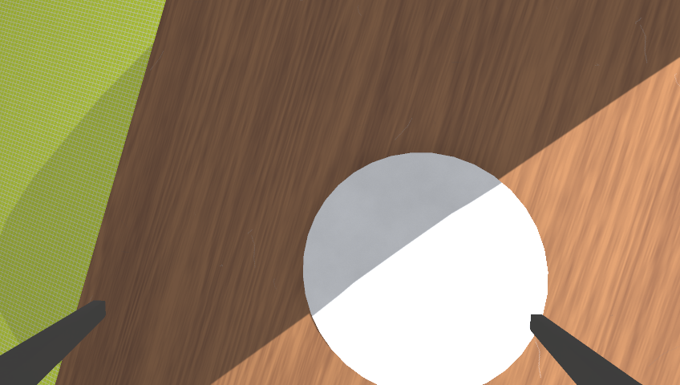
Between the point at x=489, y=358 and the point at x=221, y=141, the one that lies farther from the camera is the point at x=221, y=141.
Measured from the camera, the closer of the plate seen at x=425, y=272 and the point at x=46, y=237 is the plate seen at x=425, y=272.
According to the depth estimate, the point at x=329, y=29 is 16.4 inches from the camera.
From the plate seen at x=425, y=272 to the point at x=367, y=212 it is 2.6 inches.
